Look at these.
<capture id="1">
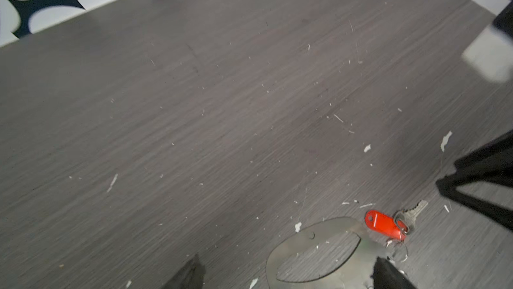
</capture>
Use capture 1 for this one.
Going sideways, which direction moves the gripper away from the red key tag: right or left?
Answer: left
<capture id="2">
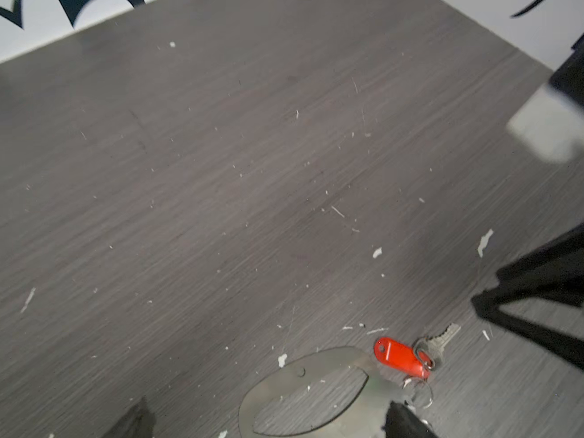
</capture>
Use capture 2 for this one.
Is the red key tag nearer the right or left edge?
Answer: right
